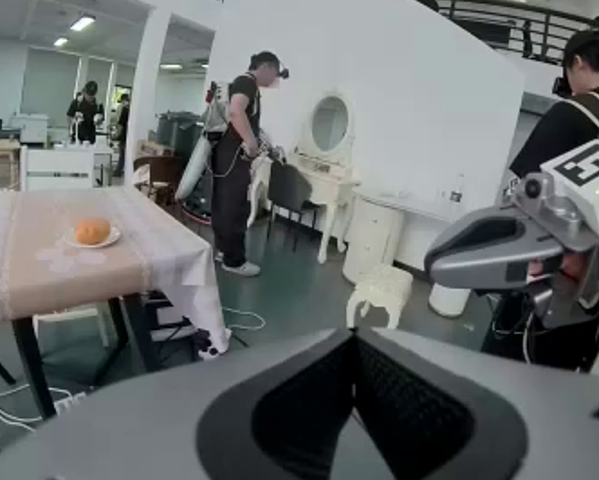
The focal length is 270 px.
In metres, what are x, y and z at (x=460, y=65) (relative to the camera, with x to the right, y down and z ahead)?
(1.340, -1.475, 1.746)

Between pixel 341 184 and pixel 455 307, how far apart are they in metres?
1.390

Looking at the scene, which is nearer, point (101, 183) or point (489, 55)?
point (489, 55)

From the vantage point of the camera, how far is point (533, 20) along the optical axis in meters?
2.129

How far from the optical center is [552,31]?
80.17 inches

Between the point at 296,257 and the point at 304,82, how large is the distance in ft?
6.136

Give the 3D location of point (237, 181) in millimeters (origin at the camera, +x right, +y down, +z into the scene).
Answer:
(-426, -387, 1821)

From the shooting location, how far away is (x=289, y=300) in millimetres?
1959

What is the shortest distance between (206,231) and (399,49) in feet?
8.430

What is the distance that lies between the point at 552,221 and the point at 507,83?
2.382 metres

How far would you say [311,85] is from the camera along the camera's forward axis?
2624 millimetres

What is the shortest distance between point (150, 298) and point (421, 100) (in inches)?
96.94

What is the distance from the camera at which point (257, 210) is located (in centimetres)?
310.8

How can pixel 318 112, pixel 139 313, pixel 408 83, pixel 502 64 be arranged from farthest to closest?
1. pixel 318 112
2. pixel 408 83
3. pixel 502 64
4. pixel 139 313

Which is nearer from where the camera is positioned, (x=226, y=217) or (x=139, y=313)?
(x=139, y=313)

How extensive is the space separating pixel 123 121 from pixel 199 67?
7.829 ft

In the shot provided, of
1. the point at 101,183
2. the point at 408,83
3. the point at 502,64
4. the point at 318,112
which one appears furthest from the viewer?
the point at 101,183

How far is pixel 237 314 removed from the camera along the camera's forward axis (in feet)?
5.730

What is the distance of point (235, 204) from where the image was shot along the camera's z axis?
1.901 metres

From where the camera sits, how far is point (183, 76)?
18.707 ft

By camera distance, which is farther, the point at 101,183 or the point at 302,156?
the point at 101,183

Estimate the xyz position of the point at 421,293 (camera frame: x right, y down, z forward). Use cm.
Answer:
(102.5, 48.5, 219.0)

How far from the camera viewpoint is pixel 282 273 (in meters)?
2.265
